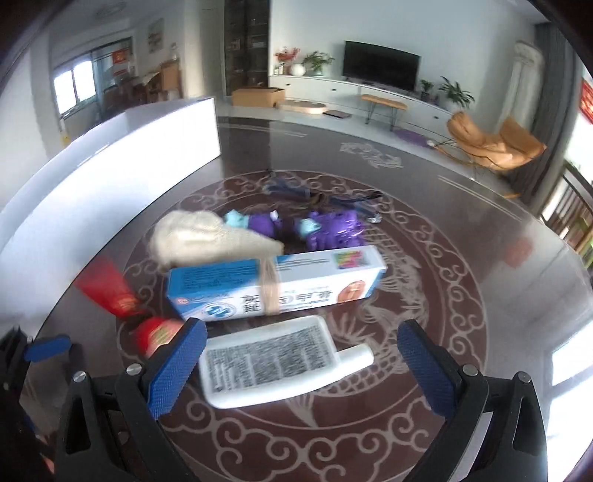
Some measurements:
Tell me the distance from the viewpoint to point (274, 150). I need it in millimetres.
329 millimetres.

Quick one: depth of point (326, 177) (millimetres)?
278 millimetres.

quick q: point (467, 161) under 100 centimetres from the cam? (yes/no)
No.

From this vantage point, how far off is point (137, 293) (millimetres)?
160 millimetres.

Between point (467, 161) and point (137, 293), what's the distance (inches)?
94.5 inches.

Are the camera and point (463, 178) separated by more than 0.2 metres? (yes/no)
Yes.

